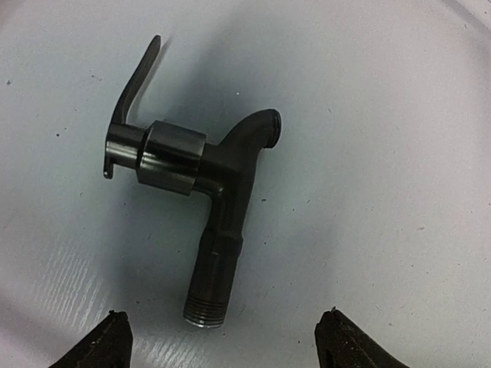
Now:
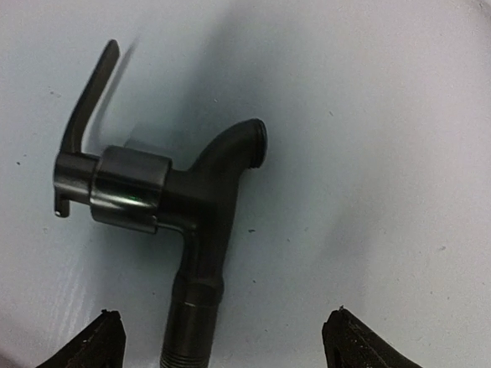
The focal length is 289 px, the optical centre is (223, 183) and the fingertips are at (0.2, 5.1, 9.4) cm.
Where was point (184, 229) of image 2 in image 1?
[213, 192]
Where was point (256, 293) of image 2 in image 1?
[266, 253]
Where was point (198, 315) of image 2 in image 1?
[221, 264]
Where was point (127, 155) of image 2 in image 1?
[171, 129]
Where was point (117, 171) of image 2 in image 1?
[164, 141]
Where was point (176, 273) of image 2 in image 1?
[203, 230]
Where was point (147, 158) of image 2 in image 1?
[187, 133]
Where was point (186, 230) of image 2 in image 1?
[214, 193]
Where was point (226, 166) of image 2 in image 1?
[249, 143]
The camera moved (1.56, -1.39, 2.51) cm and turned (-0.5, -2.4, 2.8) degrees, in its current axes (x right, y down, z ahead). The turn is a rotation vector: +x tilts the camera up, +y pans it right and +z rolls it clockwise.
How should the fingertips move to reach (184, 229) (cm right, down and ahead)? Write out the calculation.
Same point in image 1: (213, 192)
Lens distortion: small
Without the rotation = (213, 192) rotated by (0.5, 2.4, -2.8) degrees = (225, 190)
Shift in x = 225 - 184 = 41 px
Pixels from centre = 225 - 223 = 2 px
Depth = (focal length · move right - pixels from centre · move ahead) / shift = (289 · 1.56 - 2 · 2.51) / 41 = (450.84 - 5.02) / 41 = 445.82 / 41 = 10.9 cm
Right of the camera = (x - centre x) · depth / focal length = (184 - 223) · 10.9 / 289 = -1.5 cm
Down from the camera = (y - centre y) · depth / focal length = (229 - 183) · 10.9 / 289 = 1.7 cm
From the fingertips = (right, down, depth) - fingertips = (-1.5, 1.7, 10.9) - (0.2, 5.1, 9.4) = (-1.7, -3.4, 1.5) cm
Between the fingers? no
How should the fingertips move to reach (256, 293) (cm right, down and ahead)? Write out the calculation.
Same point in image 1: (266, 253)
Lens distortion: small
Without the rotation = (266, 253) rotated by (0.5, 2.4, -2.8) degrees = (282, 248)
Shift in y = 248 - 293 = -45 px
Pixels from centre = 248 - 183 = 65 px
Depth = (focal length · move down - pixels from centre · move ahead) / shift = (289 · (-1.39) - 65 · 2.51) / (-45) = (-401.71 - 163.15) / (-45) = -564.86 / (-45) = 12.6 cm
Right of the camera ≈ 1.5 cm
Down from the camera ≈ 5.1 cm
From the fingertips = (right, down, depth) - fingertips = (1.5, 5.1, 12.6) - (0.2, 5.1, 9.4) = (1.3, 0.0, 3.2) cm
Between the fingers? no
